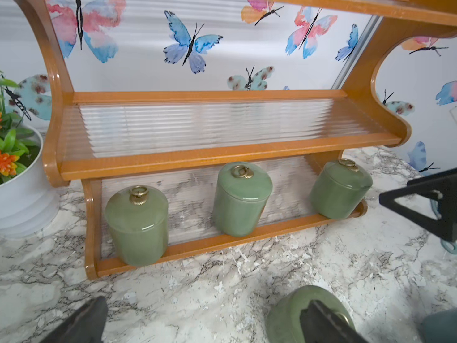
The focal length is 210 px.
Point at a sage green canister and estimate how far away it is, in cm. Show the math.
Pixel: (342, 183)
Edge pixels: (319, 175), (358, 203)
Apparent size = sqrt((358 - 319)^2 + (203 - 175)^2) = 48 px
Actual size: about 7.6 cm
Depth = focal length * actual size / apparent size = 210 * 7.6 / 48 = 33.2 cm
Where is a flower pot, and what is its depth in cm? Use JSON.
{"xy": [12, 209], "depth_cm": 25.5}
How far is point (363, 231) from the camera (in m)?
0.41
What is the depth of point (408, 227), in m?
0.44
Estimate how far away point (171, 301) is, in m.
0.29
